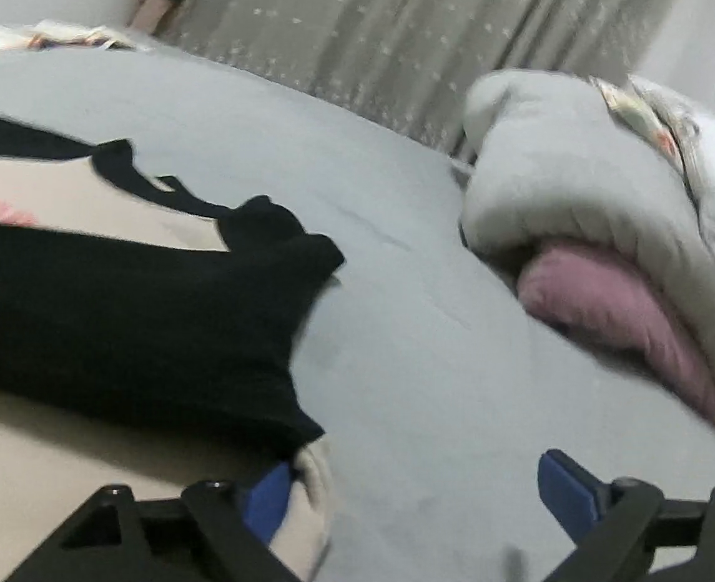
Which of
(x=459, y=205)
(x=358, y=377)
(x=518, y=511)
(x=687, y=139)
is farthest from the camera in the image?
(x=459, y=205)

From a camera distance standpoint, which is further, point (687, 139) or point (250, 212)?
point (687, 139)

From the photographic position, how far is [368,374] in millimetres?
223

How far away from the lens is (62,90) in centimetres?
49.4

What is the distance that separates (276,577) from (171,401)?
8.6cm

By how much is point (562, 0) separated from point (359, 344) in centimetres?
241.0

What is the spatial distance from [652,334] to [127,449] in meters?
0.408

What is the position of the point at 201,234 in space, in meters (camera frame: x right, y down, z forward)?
(-0.094, -0.036, 0.268)

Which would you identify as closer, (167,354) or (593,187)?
(167,354)

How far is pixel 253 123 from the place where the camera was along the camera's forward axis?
25.96 inches

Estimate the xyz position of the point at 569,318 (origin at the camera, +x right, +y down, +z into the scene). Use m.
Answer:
(0.187, 0.022, 0.382)

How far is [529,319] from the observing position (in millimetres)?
386

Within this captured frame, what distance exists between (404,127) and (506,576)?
2303 mm

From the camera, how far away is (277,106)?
89.1 centimetres

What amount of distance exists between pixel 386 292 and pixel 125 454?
0.720 ft

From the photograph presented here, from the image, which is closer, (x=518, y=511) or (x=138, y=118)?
(x=518, y=511)

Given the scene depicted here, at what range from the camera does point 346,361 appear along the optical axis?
0.225 metres

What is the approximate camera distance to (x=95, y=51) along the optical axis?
903mm

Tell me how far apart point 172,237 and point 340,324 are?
111 millimetres

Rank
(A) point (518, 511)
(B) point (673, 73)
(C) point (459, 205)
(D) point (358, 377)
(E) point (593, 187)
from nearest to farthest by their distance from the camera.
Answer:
(A) point (518, 511) → (D) point (358, 377) → (E) point (593, 187) → (C) point (459, 205) → (B) point (673, 73)

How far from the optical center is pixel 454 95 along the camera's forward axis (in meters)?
2.142

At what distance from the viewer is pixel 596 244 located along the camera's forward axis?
1.316 ft

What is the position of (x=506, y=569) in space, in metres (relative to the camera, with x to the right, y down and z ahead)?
(0.052, 0.101, 0.141)
